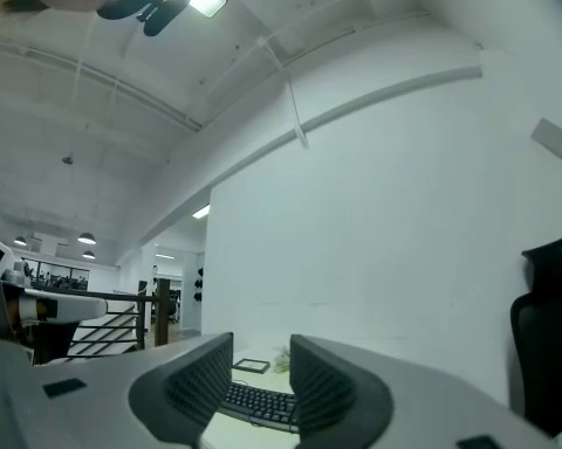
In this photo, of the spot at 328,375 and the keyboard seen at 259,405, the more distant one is the keyboard seen at 259,405.
